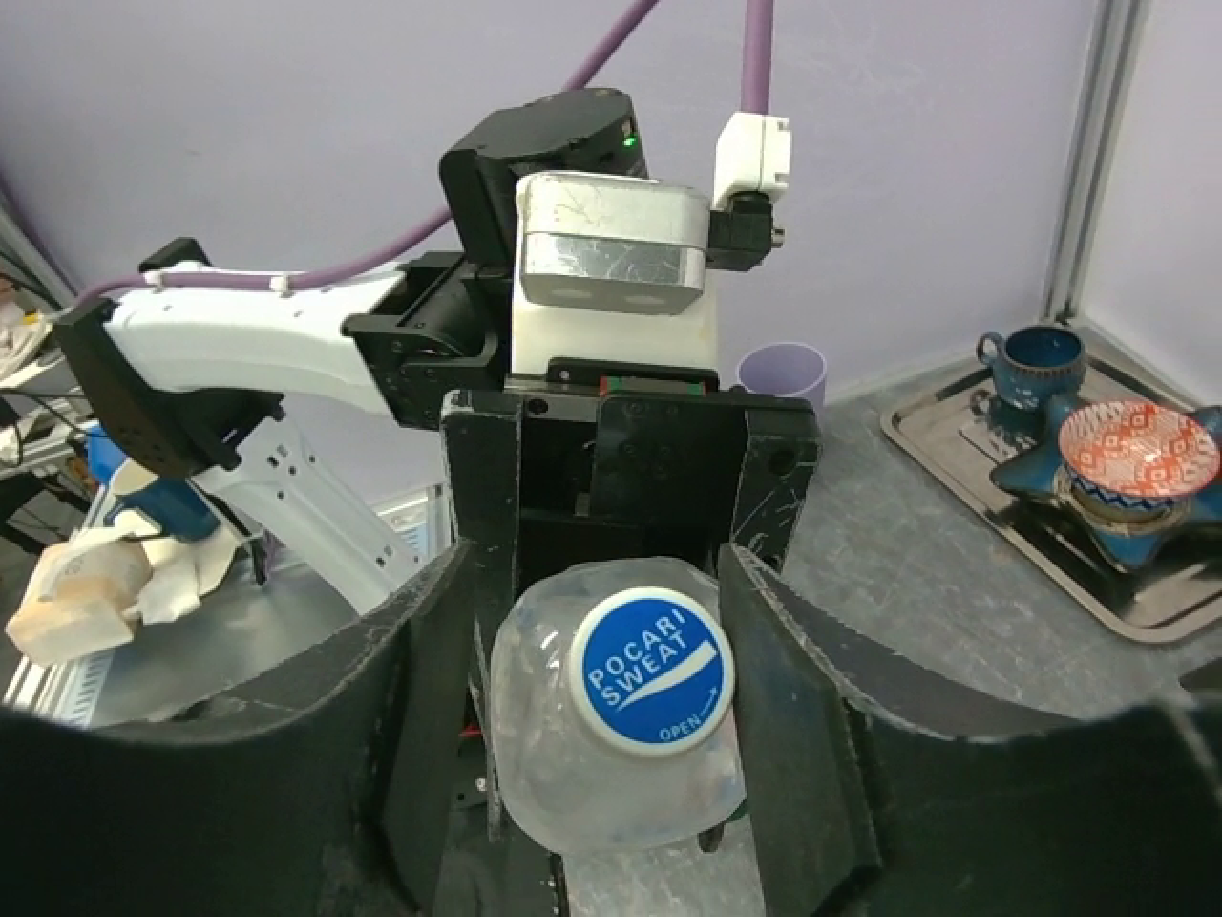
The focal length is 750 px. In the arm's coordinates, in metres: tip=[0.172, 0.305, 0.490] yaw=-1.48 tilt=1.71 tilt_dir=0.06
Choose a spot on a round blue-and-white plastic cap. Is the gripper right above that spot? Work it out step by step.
Round blue-and-white plastic cap: at (652, 660)
Spot straight below the gripper: below the image
Error right in the image ~ 0.010 m
Error up in the image ~ -0.022 m, ignoring height (the point only appears above the landing spot because of the viewpoint)
Image right, in the arm's axes = (cos(yaw), sin(yaw)) = (cos(-1.48), sin(-1.48)) = (0.091, -0.996)
Image up, in the arm's axes = (-sin(yaw), cos(yaw)) = (0.996, 0.091)
Move = error right * image right + error up * image up = 0.010 * (0.091, -0.996) + (-0.022) * (0.996, 0.091) = (-0.021, -0.012) m
Goal = tip + move = (0.172, 0.305) + (-0.021, -0.012) = (0.151, 0.293) m
Length of the move = sqrt((-0.021)**2 + (-0.012)**2) = 0.024 m
Lined up (within 0.02 m)? 0.024 >= 0.02, so no
